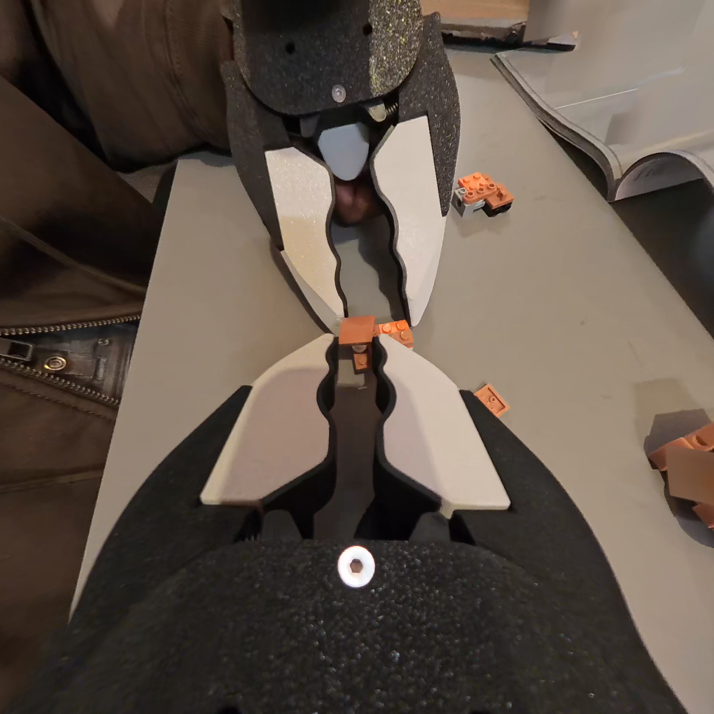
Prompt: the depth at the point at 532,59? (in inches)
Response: 10.5

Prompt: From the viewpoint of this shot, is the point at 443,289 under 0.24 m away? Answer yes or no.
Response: yes

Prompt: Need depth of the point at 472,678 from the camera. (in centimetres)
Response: 3.9

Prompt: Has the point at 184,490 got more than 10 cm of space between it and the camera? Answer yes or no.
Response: no

